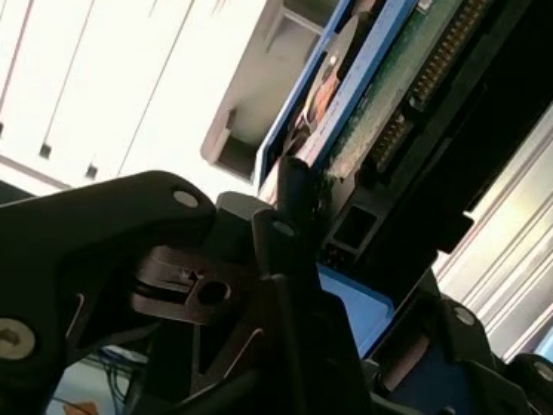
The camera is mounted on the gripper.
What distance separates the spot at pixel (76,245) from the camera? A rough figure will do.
9 cm
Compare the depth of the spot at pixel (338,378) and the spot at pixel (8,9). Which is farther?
The spot at pixel (8,9)
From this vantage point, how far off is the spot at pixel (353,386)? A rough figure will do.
8 cm
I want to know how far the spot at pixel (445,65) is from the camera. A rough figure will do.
12 cm
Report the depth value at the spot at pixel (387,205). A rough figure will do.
13 cm
